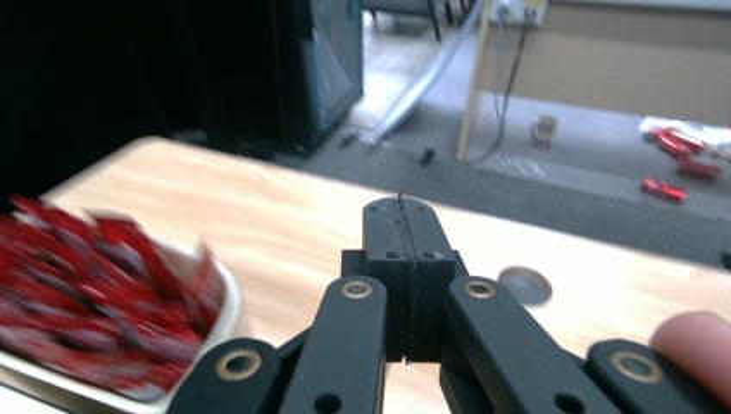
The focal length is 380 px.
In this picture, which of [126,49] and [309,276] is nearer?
[309,276]

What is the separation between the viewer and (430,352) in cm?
8.1

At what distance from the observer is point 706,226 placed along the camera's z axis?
1.336m

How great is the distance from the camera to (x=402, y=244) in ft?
0.282

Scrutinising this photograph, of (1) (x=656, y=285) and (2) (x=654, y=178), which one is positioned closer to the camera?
(1) (x=656, y=285)

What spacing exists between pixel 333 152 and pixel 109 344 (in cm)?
162.0

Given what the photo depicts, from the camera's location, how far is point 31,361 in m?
0.156

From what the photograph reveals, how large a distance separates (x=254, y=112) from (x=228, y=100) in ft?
0.364

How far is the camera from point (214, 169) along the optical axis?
494 mm

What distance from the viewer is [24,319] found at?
0.500ft

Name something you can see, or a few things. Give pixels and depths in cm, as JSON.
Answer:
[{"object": "blurred red packets", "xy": [85, 276], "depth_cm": 17.2}]

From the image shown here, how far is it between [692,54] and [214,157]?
143.4 centimetres

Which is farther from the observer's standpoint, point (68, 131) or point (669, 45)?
point (669, 45)

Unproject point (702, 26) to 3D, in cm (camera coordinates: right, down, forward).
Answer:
(100.0, -53.2, 110.6)

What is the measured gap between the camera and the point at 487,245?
0.387 metres

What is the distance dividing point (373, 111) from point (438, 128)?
0.380 m

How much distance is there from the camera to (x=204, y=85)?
1377 millimetres

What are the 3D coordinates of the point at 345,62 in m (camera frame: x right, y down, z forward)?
(-0.097, -0.724, 1.887)
